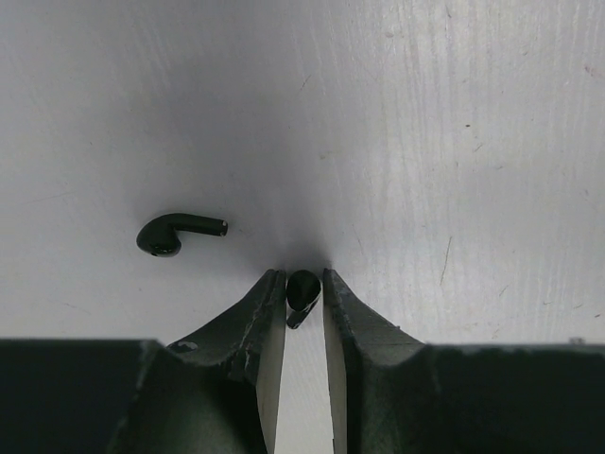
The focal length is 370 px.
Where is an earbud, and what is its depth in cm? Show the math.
Position in the image: (158, 240)
Endpoints: (139, 246), (211, 218)
Size in pixels = √((211 − 139)² + (246 − 218)²) = 77 px
Actual size ≈ 2.9 cm
Distance from the camera = focal length × actual size ÷ size in pixels = 370 × 2.9 ÷ 77 = 13.9 cm
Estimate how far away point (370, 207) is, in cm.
13.3
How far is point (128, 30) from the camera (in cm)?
10.4
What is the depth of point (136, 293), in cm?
15.8
